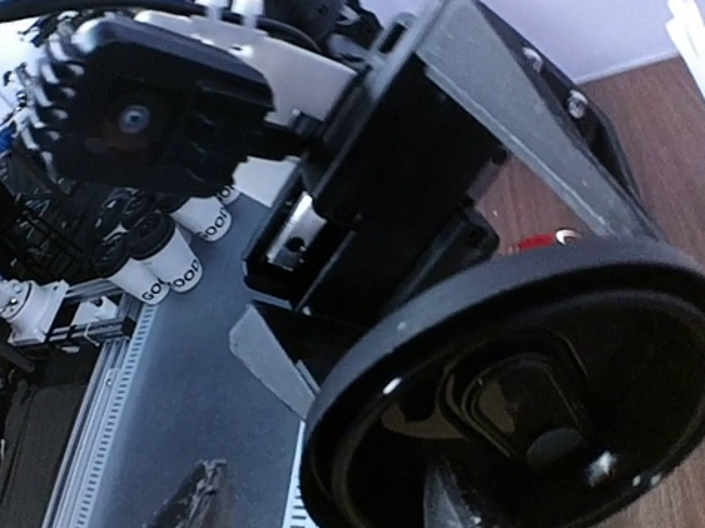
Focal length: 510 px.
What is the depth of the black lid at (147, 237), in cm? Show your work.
Actual size ≈ 8.3 cm
Opposite edges: (130, 255), (168, 217)
Size in the image = √((168 − 130)² + (255 − 217)²) = 54 px
Depth = focal length × actual size / size in the image = 510 × 8.3 / 54 = 78.4 cm
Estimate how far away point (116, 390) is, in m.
0.73
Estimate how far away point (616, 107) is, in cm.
57.9
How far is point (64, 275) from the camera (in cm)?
249.1
